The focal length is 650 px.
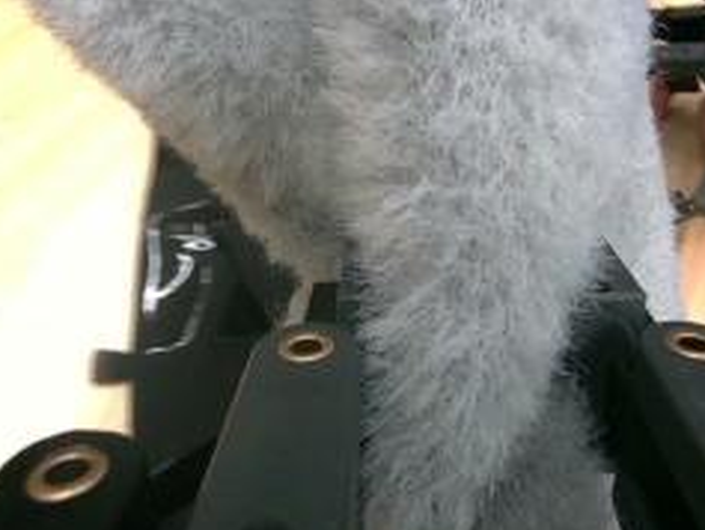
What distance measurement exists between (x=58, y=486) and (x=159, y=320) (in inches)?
9.20

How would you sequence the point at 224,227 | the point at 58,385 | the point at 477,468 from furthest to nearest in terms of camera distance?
the point at 224,227
the point at 58,385
the point at 477,468

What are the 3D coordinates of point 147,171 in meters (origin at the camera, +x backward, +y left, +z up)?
(-0.328, 0.099, 0.046)

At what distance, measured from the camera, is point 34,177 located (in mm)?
319

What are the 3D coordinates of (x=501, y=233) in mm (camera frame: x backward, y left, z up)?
(-84, -20, 4)

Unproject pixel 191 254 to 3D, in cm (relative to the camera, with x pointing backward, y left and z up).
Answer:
(-30.1, 7.2, 0.5)

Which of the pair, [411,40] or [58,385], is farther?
[58,385]

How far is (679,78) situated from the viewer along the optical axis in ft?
1.104

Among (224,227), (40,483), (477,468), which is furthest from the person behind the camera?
(224,227)

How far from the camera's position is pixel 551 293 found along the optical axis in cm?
8.5

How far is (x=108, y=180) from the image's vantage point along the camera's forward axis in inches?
12.71

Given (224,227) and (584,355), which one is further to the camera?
(224,227)

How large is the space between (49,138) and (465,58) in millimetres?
294

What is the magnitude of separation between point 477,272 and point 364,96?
0.094 ft

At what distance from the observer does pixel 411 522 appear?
0.264 feet

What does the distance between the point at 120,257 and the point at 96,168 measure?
0.166 ft

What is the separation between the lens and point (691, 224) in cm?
35.8

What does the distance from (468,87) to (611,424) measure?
49 mm

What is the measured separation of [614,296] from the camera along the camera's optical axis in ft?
0.280

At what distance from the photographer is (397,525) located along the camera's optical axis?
0.081 metres

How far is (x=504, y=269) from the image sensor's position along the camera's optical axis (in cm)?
8.4

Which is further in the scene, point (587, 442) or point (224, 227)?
point (224, 227)

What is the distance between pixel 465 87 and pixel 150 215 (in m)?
0.251
